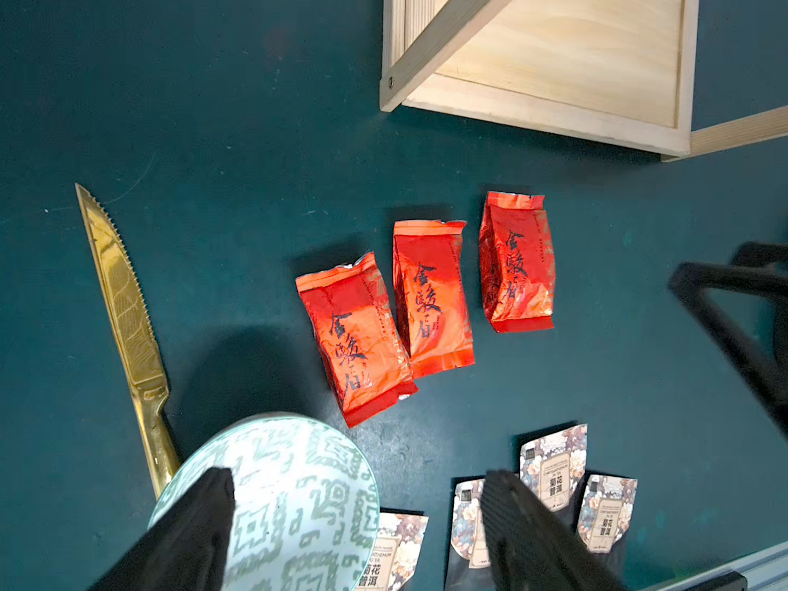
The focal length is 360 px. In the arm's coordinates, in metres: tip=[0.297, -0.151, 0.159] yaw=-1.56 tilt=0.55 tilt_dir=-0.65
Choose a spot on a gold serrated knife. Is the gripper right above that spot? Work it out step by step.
Gold serrated knife: at (121, 290)
Spot straight below the gripper: (279, 360)
Error right in the image ≈ -0.088 m
Error up in the image ≈ 0.046 m
Image right, in the arm's axes = (cos(yaw), sin(yaw)) = (cos(-1.56), sin(-1.56)) = (0.011, -1.000)
Image up, in the arm's axes = (-sin(yaw), cos(yaw)) = (1.000, 0.011)
Move = error right · image right + error up · image up = -0.088 · (0.011, -1.000) + 0.046 · (1.000, 0.011) = (0.045, 0.089) m
New position = tip + move = (0.297, -0.151) + (0.045, 0.089) = (0.342, -0.062) m
Length of the move = √(0.045² + 0.089²) = 0.100 m
Lined up (within 0.02 m)? 0.100 ≥ 0.02, so no
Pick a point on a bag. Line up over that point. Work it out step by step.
Bag: at (516, 248)
Spot straight below the gripper: (279, 360)
Error right in the image ≈ 0.171 m
Error up in the image ≈ 0.069 m
Image right, in the arm's axes = (cos(yaw), sin(yaw)) = (cos(-1.56), sin(-1.56)) = (0.011, -1.000)
Image up, in the arm's axes = (-sin(yaw), cos(yaw)) = (1.000, 0.011)
Move = error right · image right + error up · image up = 0.171 · (0.011, -1.000) + 0.069 · (1.000, 0.011) = (0.071, -0.170) m
New position = tip + move = (0.297, -0.151) + (0.071, -0.170) = (0.368, -0.321) m
Length of the move = √(0.071² + (-0.170)²) = 0.184 m
Lined up to begin with (within 0.02 m)? 0.184 ≥ 0.02, so no
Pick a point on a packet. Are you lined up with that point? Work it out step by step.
Packet: at (345, 299)
Spot straight below the gripper: (279, 360)
Error right in the image ≈ 0.038 m
Error up in the image ≈ 0.038 m
Image right, in the arm's axes = (cos(yaw), sin(yaw)) = (cos(-1.56), sin(-1.56)) = (0.011, -1.000)
Image up, in the arm's axes = (-sin(yaw), cos(yaw)) = (1.000, 0.011)
Move = error right · image right + error up · image up = 0.038 · (0.011, -1.000) + 0.038 · (1.000, 0.011) = (0.038, -0.038) m
New position = tip + move = (0.297, -0.151) + (0.038, -0.038) = (0.335, -0.189) m
Length of the move = √(0.038² + (-0.038)²) = 0.054 m
Lined up (within 0.02 m)? 0.054 ≥ 0.02, so no
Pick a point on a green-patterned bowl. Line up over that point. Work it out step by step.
Green-patterned bowl: at (306, 493)
Spot straight below the gripper: (279, 360)
Error right in the image ≈ 0.014 m
Error up in the image ≈ -0.079 m
Image right, in the arm's axes = (cos(yaw), sin(yaw)) = (cos(-1.56), sin(-1.56)) = (0.011, -1.000)
Image up, in the arm's axes = (-sin(yaw), cos(yaw)) = (1.000, 0.011)
Move = error right · image right + error up · image up = 0.014 · (0.011, -1.000) + (-0.079) · (1.000, 0.011) = (-0.079, -0.015) m
New position = tip + move = (0.297, -0.151) + (-0.079, -0.015) = (0.218, -0.166) m
Length of the move = √((-0.079)² + (-0.015)²) = 0.080 m
Lined up to begin with (within 0.02 m)? 0.080 ≥ 0.02, so no
